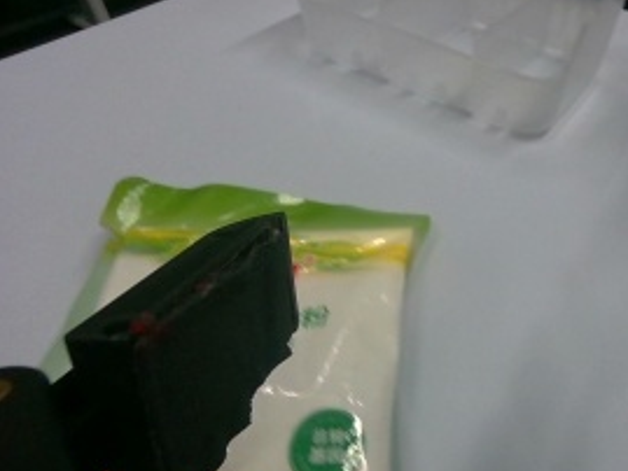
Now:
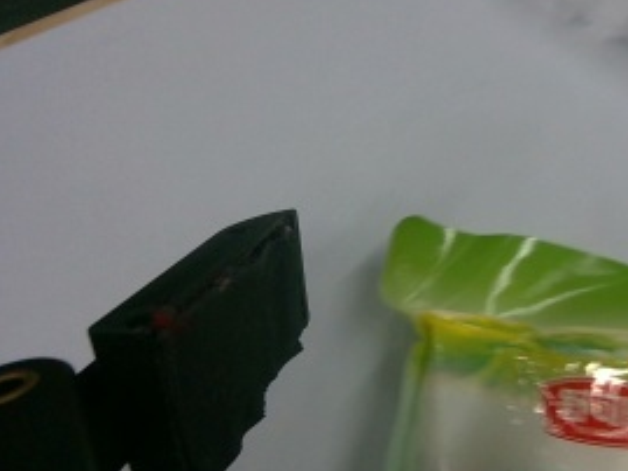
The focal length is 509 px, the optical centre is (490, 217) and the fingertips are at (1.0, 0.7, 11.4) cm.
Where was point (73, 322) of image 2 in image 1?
out of view
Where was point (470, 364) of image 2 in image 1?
[151, 249]
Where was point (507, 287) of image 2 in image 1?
[204, 214]
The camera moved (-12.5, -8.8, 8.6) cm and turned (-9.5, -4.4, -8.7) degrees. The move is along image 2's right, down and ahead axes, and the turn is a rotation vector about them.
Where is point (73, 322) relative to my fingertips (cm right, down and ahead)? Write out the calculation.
In image 1: out of view, so can't triangulate
Depth ≈ 17.1 cm
Right of the camera ≈ -14.2 cm
Down from the camera ≈ 3.6 cm
From the fingertips = (right, down, depth) - fingertips = (-14.2, 3.6, 17.1) - (1.0, 0.7, 11.4) = (-15.2, 2.9, 5.7) cm
Between the fingers? no
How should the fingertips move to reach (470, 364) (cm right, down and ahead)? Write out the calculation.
In image 1: (151, 249)
Lens distortion: small
Corrected for the turn = (151, 249) rotated by (9.5, 4.4, 8.7) degrees = (207, 118)
Disparity in x = 207 - 470 = -263 px
Pixels from centre = 207 - 490 = -283 px
Depth = (focal length · move right - pixels from centre · move ahead) / disparity = (509 · (-12.5) - (-283) · 8.6) / (-263) = (-6362.5 - (-2433.8)) / (-263) = -3928.7 / (-263) = 14.9 cm
Right of the camera = (x - centre x) · depth / focal length = (470 - 490) · 14.9 / 509 = -0.6 cm
Down from the camera = (y - centre y) · depth / focal length = (364 - 217) · 14.9 / 509 = 4.3 cm
From the fingertips = (right, down, depth) - fingertips = (-0.6, 4.3, 14.9) - (1.0, 0.7, 11.4) = (-1.6, 3.6, 3.5) cm
Between the fingers? no
